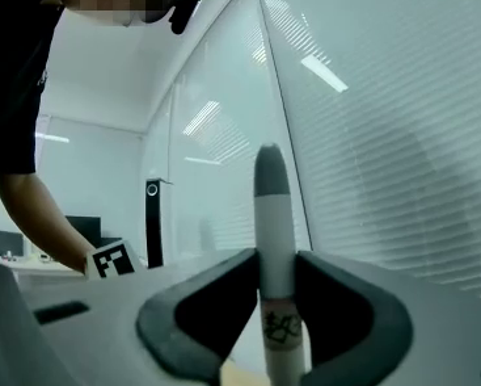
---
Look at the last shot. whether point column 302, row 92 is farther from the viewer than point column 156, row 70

Nope.

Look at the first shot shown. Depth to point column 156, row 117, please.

6.7 ft.

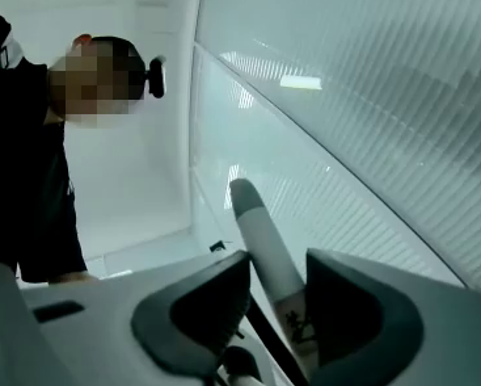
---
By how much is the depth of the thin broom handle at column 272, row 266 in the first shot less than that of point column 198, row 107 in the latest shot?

4.1 ft.

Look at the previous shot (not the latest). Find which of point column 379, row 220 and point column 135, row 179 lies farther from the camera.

Point column 135, row 179.

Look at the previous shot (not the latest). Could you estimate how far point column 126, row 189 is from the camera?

7.9 ft.

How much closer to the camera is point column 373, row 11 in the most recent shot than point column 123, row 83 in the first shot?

5.3 ft.

